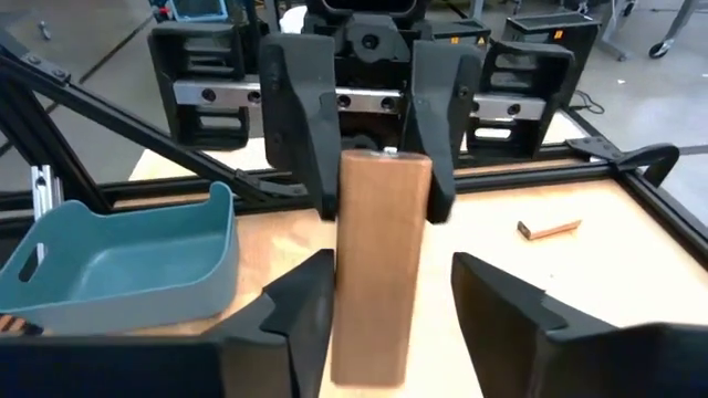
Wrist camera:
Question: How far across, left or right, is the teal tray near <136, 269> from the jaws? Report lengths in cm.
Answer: left by 26.9 centimetres

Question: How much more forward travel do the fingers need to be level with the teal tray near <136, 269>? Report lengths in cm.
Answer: 26.8 centimetres

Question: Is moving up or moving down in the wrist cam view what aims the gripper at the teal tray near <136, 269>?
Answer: down

